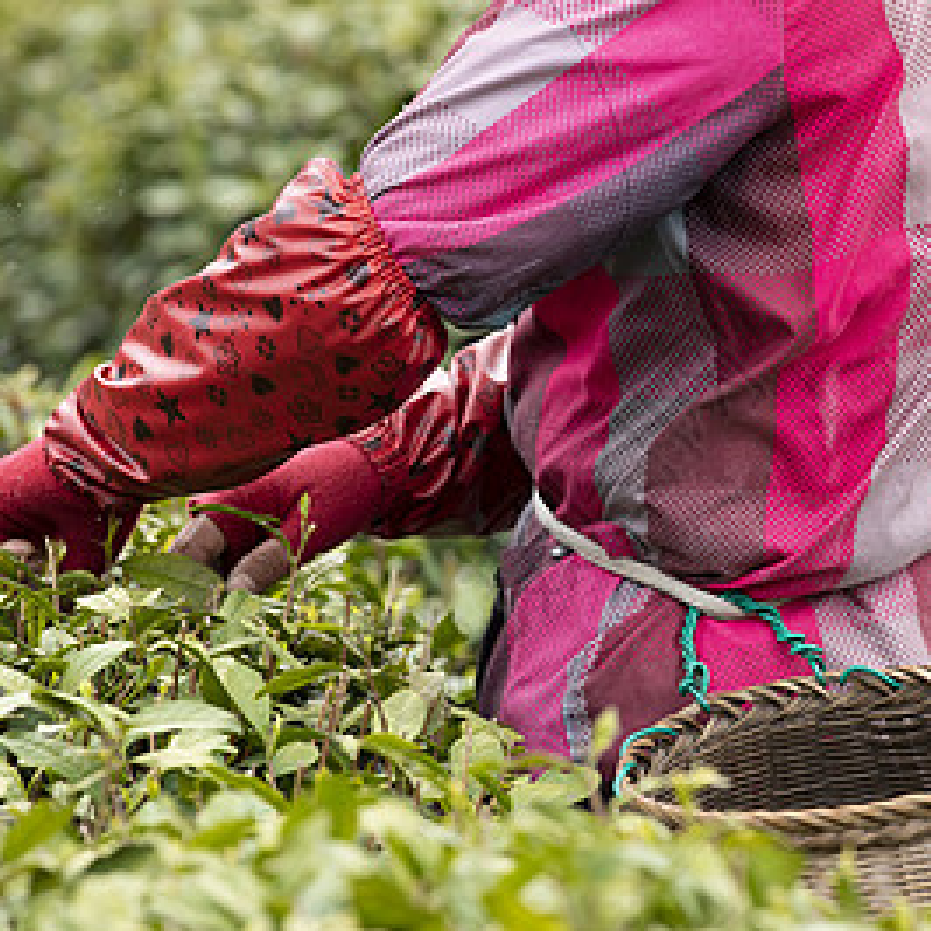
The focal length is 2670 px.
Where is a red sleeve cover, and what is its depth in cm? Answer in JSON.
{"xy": [253, 355], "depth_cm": 150.7}
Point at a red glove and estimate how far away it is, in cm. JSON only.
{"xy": [281, 502], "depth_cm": 173.7}
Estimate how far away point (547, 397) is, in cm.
162.4
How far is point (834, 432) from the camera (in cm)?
154.5
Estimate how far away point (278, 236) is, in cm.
150.7
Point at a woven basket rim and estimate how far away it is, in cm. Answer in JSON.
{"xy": [901, 806], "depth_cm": 134.4}
